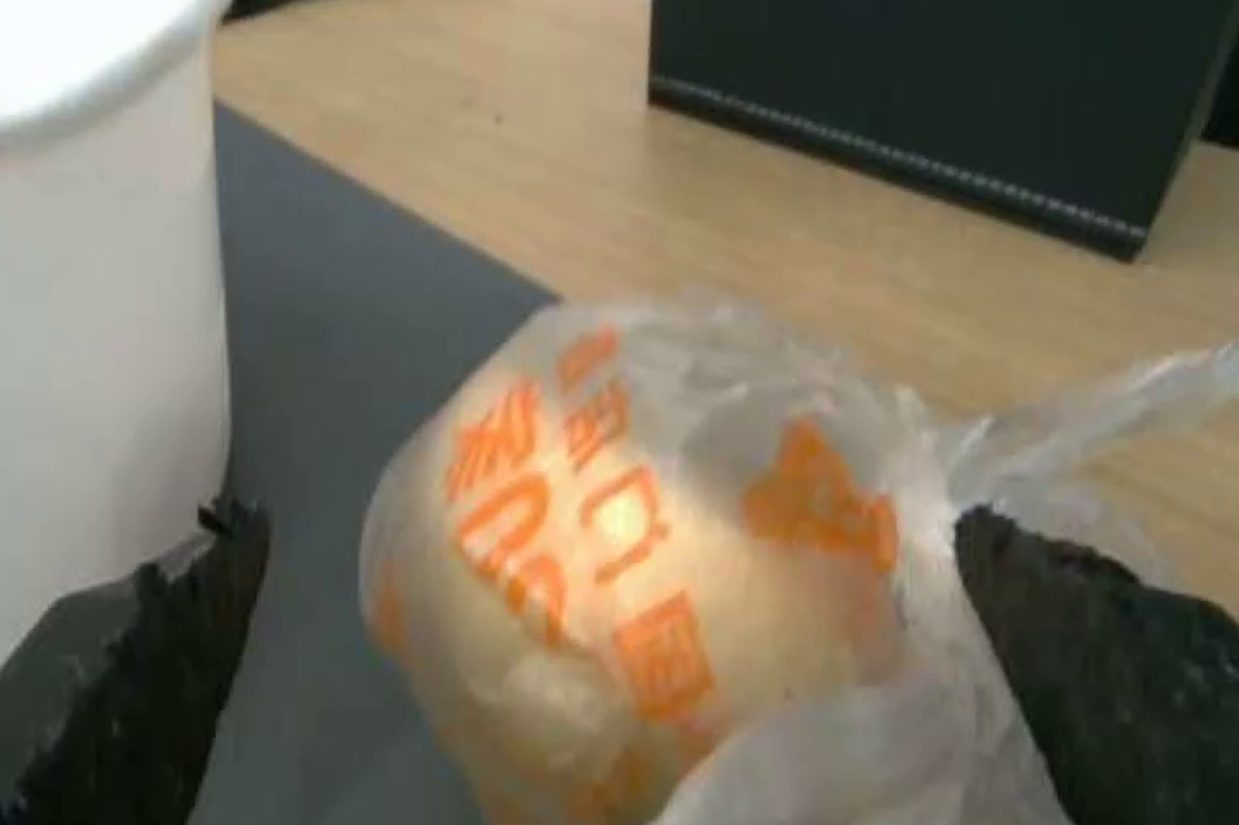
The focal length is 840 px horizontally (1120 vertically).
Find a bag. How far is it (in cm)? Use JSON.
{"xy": [666, 603], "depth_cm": 11.4}
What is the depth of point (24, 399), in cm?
13.6
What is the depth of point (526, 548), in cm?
12.3
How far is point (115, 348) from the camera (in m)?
0.15
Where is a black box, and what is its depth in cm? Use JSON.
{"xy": [1020, 67], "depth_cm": 28.3}
